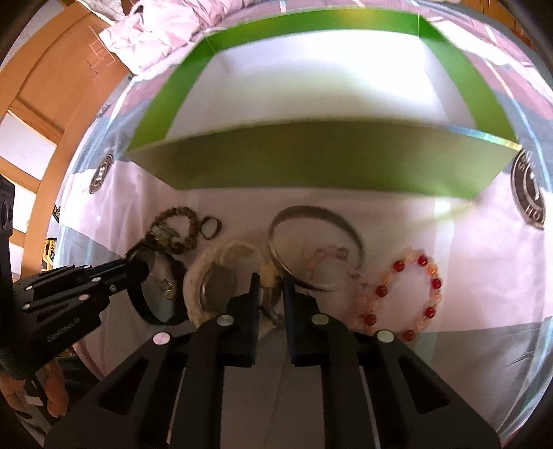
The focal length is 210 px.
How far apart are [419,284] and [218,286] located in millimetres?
131

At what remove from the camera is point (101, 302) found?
0.098 metres

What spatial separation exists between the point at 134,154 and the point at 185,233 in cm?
8.4

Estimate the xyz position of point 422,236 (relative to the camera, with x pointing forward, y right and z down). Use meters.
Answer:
(0.120, 0.102, 0.008)

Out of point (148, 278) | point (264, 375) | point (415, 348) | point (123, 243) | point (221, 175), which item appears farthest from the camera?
point (123, 243)

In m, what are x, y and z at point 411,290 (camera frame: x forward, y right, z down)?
(0.113, 0.090, 0.043)

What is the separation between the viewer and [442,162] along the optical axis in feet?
0.288

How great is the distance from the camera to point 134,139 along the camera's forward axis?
0.476 ft

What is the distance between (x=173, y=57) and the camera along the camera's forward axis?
384mm

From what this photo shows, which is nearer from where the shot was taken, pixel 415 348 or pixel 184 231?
pixel 415 348

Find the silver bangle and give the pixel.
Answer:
[311,242]

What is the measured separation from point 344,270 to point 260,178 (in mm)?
88

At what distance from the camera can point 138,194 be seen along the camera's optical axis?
0.740 ft

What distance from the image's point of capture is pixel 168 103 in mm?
172

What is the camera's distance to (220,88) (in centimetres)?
24.0

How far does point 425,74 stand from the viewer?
15.1cm

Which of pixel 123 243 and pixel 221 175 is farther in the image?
pixel 123 243

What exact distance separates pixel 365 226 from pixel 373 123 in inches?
2.94
